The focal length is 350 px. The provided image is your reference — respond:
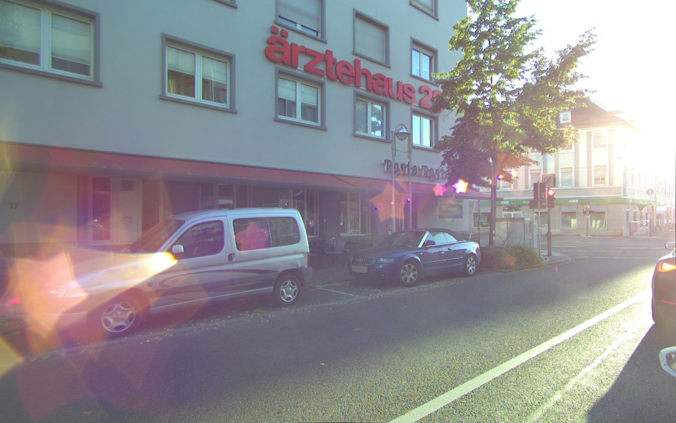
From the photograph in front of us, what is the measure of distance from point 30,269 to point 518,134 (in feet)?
44.7

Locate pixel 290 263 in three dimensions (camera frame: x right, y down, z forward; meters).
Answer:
(-0.93, 0.89, 6.46)

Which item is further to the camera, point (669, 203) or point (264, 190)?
point (669, 203)

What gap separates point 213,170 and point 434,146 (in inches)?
353

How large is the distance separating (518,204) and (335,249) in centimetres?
3525

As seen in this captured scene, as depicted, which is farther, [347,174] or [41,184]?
[347,174]

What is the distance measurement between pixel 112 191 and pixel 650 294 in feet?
35.3

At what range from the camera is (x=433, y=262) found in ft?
29.2

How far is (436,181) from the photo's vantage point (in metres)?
16.6

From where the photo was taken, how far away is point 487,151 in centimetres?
1420

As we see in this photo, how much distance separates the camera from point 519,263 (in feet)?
37.8

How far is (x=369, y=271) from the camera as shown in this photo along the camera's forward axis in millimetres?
8308

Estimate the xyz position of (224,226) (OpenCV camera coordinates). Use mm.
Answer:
(-1907, 202, 5703)

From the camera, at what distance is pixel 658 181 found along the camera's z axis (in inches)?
1886

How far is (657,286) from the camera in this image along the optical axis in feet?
15.0

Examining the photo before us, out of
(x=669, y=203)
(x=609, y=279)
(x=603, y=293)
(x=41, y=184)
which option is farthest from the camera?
(x=669, y=203)

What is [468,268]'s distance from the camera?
33.0 ft

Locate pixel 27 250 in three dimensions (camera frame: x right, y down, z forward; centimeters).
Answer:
(-682, 76, 755)

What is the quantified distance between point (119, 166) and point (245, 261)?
11.5ft

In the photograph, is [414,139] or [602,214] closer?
[414,139]

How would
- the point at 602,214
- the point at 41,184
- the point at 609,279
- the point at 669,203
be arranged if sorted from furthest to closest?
the point at 669,203 → the point at 602,214 → the point at 609,279 → the point at 41,184

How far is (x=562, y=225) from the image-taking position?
37705mm

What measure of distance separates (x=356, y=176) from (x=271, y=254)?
24.7 feet
